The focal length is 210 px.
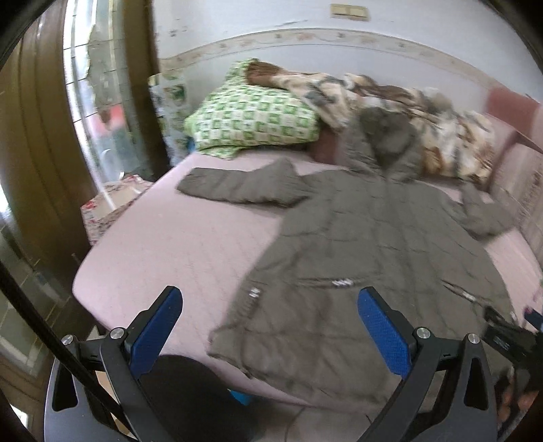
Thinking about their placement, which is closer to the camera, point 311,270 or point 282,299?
point 282,299

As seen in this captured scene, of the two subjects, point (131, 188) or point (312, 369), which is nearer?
point (312, 369)

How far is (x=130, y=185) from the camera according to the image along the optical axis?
71.7 cm

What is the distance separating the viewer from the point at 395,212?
443 mm

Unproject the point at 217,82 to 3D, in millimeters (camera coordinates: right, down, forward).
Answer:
(-289, -791, 914)

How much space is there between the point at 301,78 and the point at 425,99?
565mm

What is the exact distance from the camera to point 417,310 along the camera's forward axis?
252mm

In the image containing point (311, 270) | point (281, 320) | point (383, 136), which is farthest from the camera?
point (383, 136)

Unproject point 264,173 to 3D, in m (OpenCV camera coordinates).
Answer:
(-0.017, -0.151, 0.565)

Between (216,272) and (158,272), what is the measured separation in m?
0.127

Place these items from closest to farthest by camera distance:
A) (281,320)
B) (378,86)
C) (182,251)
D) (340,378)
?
(340,378)
(281,320)
(182,251)
(378,86)

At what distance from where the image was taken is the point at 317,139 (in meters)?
0.676

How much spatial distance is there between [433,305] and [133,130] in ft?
4.238

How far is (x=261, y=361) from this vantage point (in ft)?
0.703

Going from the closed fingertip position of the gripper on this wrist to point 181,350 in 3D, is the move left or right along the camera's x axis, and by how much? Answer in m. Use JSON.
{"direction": "left", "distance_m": 0.138}

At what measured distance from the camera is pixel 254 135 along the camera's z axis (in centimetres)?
70.7

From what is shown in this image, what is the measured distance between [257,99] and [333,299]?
70.3 cm

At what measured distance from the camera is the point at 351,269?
0.326 m

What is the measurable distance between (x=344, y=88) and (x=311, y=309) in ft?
2.776

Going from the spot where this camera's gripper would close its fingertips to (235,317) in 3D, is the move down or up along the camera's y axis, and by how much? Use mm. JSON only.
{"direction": "down", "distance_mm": 85}

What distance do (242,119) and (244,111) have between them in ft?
0.103

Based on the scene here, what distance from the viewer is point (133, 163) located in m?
0.891

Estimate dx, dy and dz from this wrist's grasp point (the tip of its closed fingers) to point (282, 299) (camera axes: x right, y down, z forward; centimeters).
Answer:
(1.7, 6.8, 15.8)

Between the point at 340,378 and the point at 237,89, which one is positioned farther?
the point at 237,89

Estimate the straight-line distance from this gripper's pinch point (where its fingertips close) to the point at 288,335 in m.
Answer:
0.154

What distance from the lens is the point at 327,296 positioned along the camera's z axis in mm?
291

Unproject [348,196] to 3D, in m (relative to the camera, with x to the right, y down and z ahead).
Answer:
(0.196, -0.078, 0.495)
